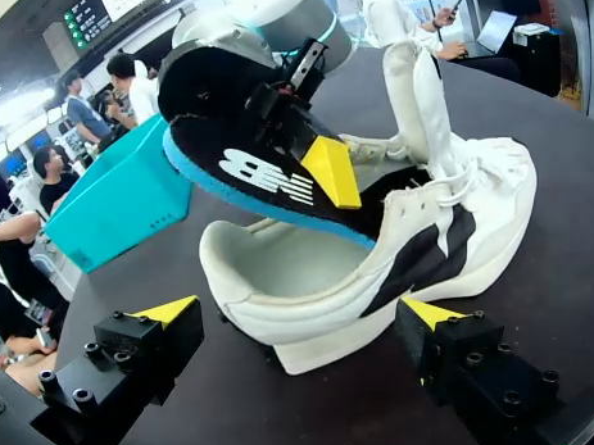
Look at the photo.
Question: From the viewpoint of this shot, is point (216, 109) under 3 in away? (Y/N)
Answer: N

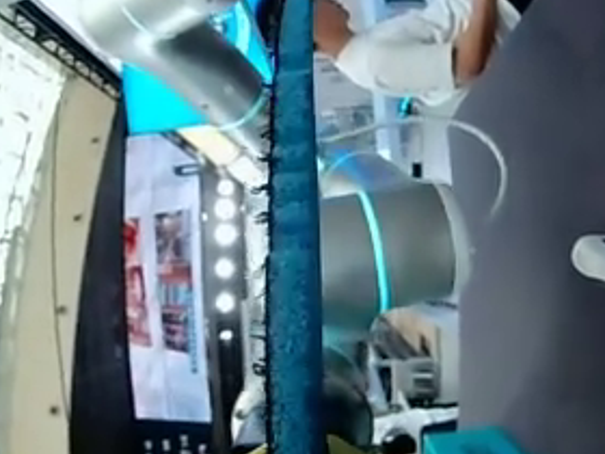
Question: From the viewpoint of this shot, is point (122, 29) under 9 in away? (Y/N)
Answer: N

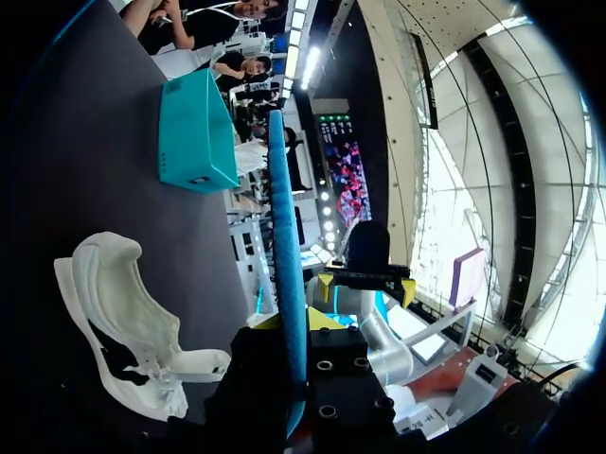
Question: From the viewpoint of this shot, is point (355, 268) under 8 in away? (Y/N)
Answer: N

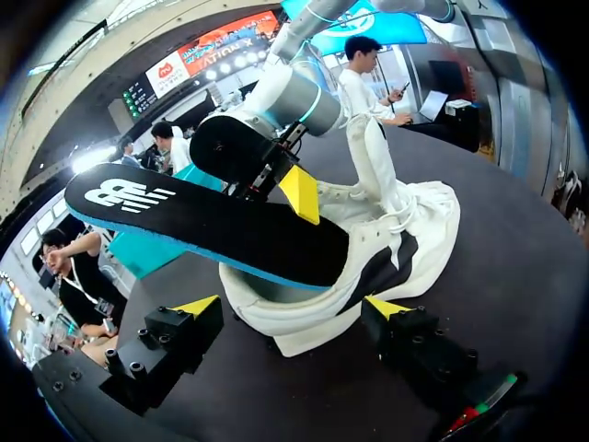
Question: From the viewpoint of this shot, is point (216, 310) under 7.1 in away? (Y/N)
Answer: Y

